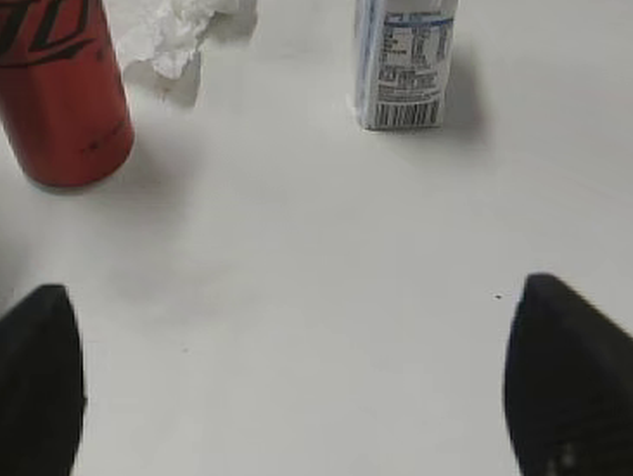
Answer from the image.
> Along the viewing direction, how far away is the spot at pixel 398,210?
391mm
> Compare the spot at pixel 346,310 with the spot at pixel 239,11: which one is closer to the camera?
the spot at pixel 346,310
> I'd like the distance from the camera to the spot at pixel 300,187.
397mm
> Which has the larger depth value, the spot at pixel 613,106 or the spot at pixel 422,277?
the spot at pixel 613,106
